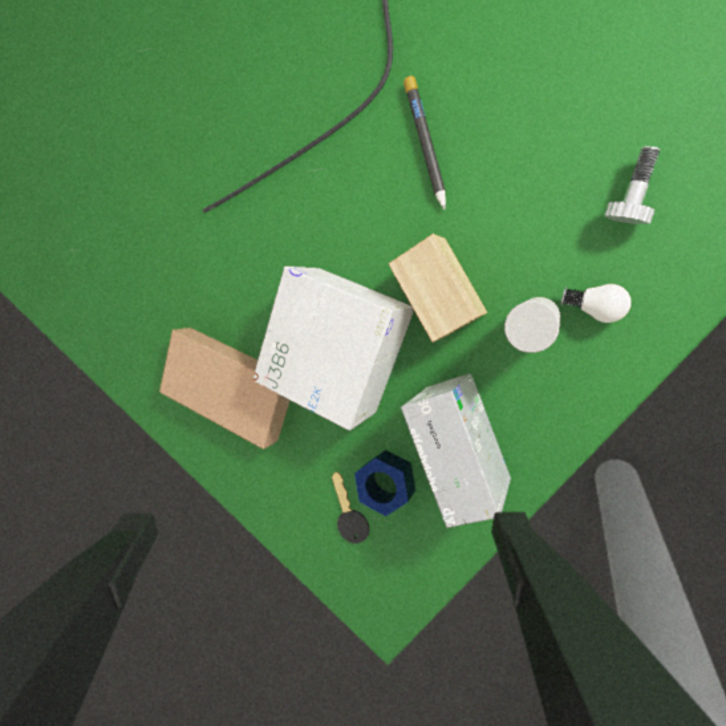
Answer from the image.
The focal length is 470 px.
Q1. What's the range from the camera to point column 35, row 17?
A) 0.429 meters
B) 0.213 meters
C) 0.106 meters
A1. A

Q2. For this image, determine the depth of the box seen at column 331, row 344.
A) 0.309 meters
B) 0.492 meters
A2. A

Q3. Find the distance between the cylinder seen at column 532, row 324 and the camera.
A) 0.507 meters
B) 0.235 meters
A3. B

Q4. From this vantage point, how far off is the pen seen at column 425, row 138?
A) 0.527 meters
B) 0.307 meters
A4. B

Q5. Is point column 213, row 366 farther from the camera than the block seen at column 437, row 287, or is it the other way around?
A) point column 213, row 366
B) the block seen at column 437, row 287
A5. A

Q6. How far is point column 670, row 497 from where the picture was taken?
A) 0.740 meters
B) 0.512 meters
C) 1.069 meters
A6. C

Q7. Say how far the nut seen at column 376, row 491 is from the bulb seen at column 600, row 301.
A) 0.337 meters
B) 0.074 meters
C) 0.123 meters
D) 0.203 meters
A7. D

